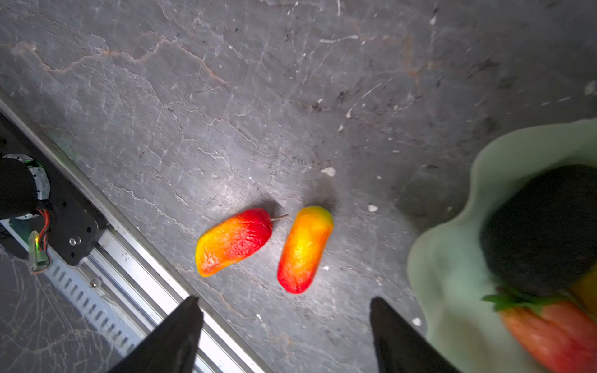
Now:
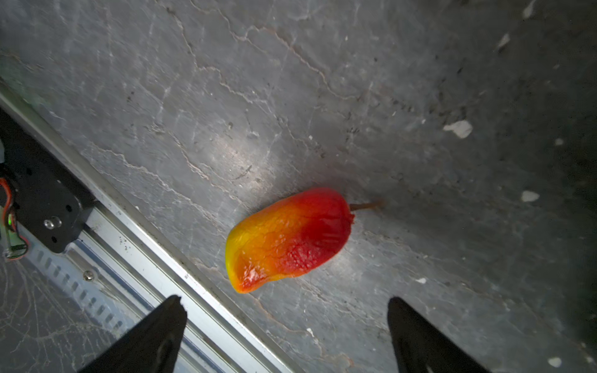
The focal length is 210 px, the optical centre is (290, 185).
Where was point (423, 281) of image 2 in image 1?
[327, 268]
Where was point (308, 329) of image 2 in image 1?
[257, 315]
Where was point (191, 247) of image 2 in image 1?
[174, 256]
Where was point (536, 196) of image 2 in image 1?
[376, 208]
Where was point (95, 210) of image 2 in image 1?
[106, 231]
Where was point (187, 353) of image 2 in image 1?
hidden
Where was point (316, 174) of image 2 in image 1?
[254, 200]
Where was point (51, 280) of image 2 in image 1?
[60, 292]
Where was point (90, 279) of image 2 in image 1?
[94, 286]
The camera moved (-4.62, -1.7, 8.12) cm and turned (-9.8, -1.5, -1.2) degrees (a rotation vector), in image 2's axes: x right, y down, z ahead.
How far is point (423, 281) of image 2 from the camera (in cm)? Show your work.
In image 1: (327, 268)
Lens distortion: small, but non-square pixels can throw off triangulation
Depth by eye ≈ 13.6 cm
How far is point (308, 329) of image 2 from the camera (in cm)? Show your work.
In image 1: (257, 315)
Lens distortion: small, but non-square pixels can throw off triangulation
Depth by eye ≈ 16.8 cm
